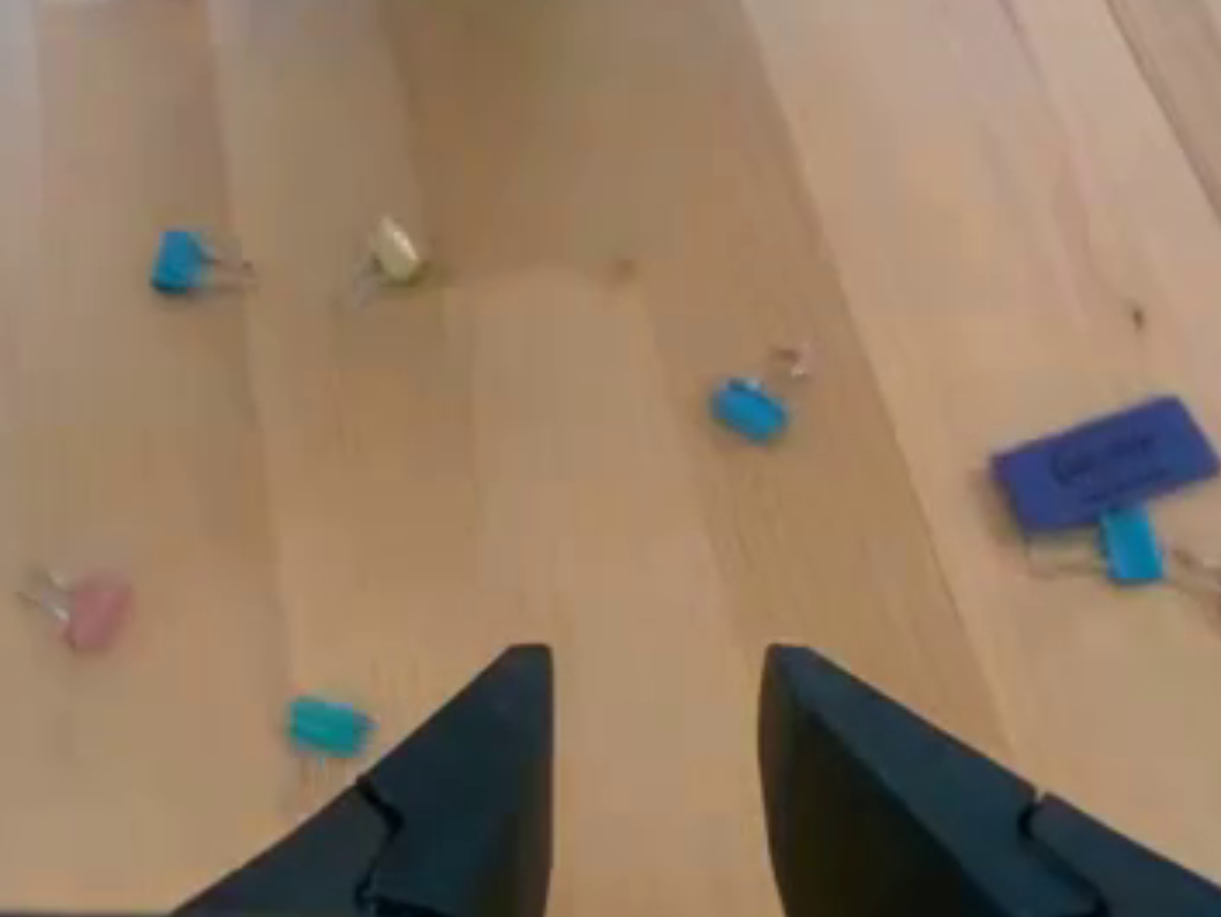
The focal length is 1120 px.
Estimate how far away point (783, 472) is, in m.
0.25
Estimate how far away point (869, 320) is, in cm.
26.4
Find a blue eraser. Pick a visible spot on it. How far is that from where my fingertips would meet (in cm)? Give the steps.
Where the fingertips would meet: pixel (632, 700), depth ≈ 11.0 cm
Blue eraser: pixel (1091, 472), depth ≈ 24.1 cm
Forward = object depth − fingertip depth = 24.1 − 11.0 = 13.1 cm
Right of the fingertips ≈ 11.2 cm
Down from the fingertips ≈ -2.6 cm
Distance = √(forward² + right² + down²) = √(13.1² + 11.2² + (-2.6)²) = 17.4 cm
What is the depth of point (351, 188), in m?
0.28
